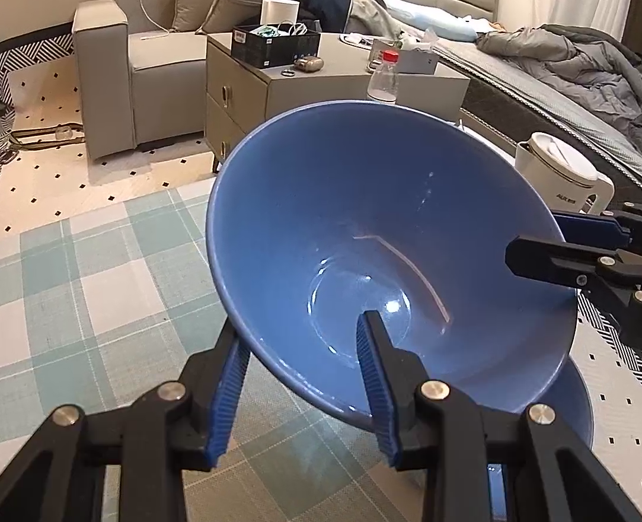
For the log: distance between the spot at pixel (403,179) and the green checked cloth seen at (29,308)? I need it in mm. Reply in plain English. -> It comes to 352 mm.
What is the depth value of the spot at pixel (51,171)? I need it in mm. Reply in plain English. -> About 1020 mm.
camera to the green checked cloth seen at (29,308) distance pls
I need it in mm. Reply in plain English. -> Looks like 270 mm.
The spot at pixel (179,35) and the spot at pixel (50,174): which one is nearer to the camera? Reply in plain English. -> The spot at pixel (50,174).
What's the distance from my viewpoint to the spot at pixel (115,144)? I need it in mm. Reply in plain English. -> It's roughly 1084 mm from the lens.
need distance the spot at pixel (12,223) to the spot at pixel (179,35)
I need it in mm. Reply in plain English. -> Roughly 976 mm in a straight line.
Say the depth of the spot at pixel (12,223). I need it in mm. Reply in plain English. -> 825 mm, roughly.
